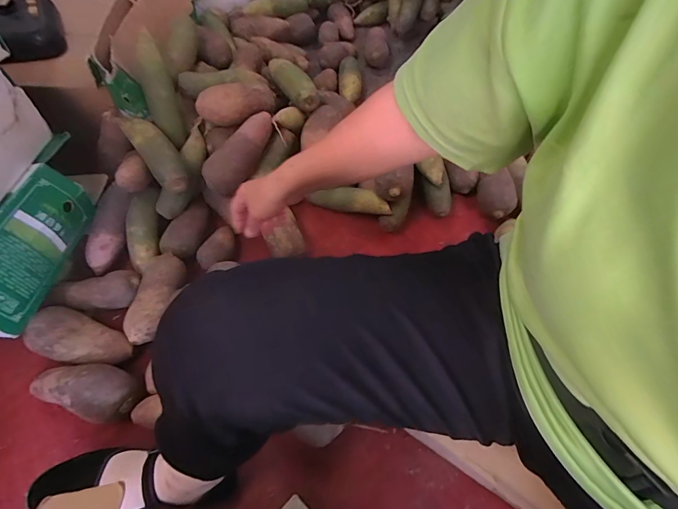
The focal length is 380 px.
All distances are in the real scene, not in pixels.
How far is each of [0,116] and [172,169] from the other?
0.26 m

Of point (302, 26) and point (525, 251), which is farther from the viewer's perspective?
point (302, 26)

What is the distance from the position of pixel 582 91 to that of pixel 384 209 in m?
0.56

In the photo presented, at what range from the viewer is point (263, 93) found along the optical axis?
30.24 inches

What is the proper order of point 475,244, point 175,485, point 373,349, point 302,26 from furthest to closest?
point 302,26 → point 175,485 → point 475,244 → point 373,349

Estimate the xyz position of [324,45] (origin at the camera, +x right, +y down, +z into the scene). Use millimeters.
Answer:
(-40, -567, 1038)

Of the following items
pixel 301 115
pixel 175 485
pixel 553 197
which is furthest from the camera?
pixel 301 115

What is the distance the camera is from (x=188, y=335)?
0.743ft

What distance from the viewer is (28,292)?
24.16 inches

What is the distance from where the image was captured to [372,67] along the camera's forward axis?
42.08 inches

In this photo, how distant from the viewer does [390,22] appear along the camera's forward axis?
114.1cm

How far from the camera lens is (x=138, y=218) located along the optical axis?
727 mm

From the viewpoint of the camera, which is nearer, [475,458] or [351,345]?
[351,345]

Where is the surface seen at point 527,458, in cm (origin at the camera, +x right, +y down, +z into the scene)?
(17.5, 18.9, 35.4)

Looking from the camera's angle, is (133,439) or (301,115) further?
(301,115)

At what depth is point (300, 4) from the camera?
114.7 cm

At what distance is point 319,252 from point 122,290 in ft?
1.20

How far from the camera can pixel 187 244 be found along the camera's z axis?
0.73m

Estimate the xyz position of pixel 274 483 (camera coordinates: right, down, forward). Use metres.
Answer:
(-0.093, 0.333, 0.556)

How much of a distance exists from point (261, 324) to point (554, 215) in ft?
0.62

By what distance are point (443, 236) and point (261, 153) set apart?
402mm

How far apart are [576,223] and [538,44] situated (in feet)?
0.33

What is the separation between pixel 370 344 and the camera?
0.26m
